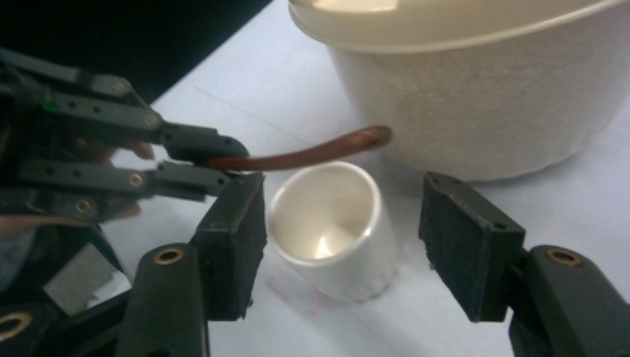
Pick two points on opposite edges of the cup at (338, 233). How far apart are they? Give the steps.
True span ≈ 5.9 cm
Opposite edges: (277, 252), (388, 218)
Span in pixels = √((388 − 277)² + (252 − 218)²) = 116 px
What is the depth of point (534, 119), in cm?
15.2
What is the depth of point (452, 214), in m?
0.083
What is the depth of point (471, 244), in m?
0.075
